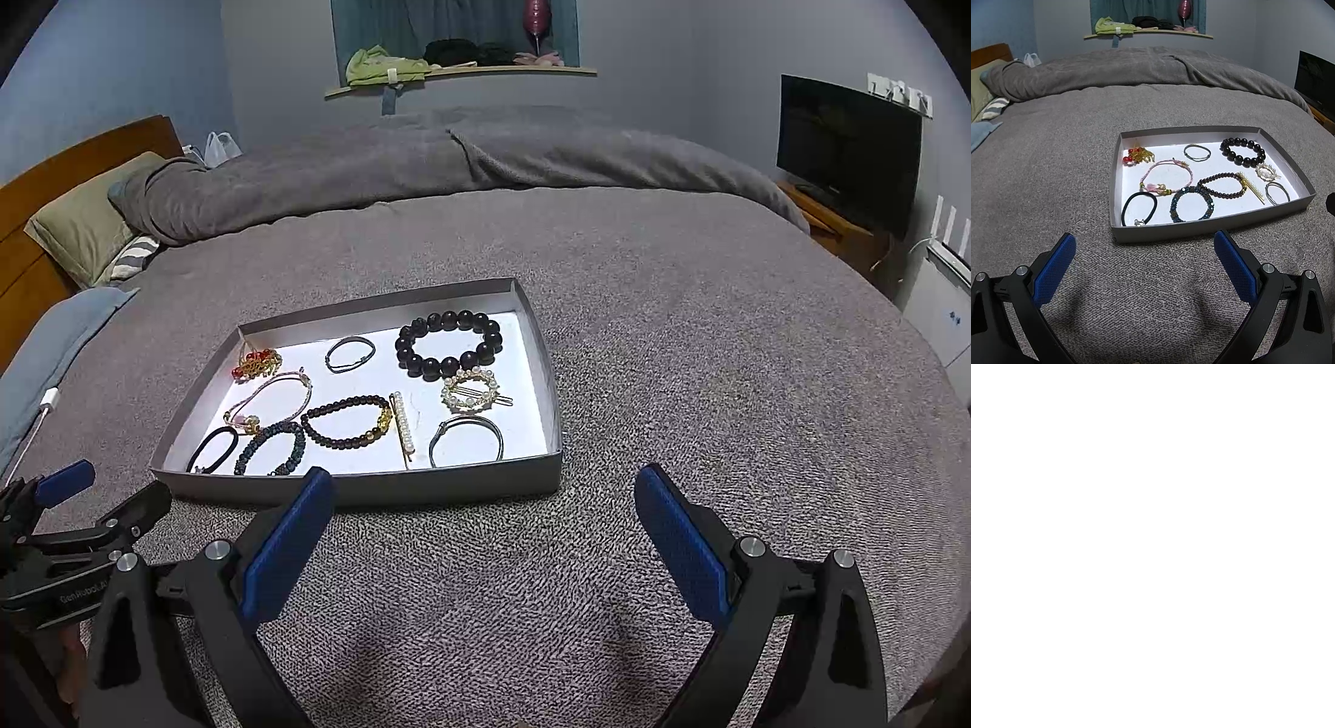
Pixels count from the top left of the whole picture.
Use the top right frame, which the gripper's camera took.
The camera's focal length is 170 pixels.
Prompt: Is the grey bedspread at 1047,168 further away from the camera than the pearl hair clip at 1252,187?
Response: yes

Prompt: Work out how far the red-and-gold charm at 1137,156 is from the camera's viewpoint. Use mm. Leave out the unit.
Response: 281

Prompt: The shallow grey tray at 1210,227 — depth in mm? Leave out the unit.
Response: 168

Prompt: Which has the larger distance to the camera, the spot at 1263,127 or the spot at 1168,44?
Response: spot at 1168,44

Prompt: How far does the spot at 1095,246 lie from the point of view of this shot in mm? Leave out the unit.
Response: 177

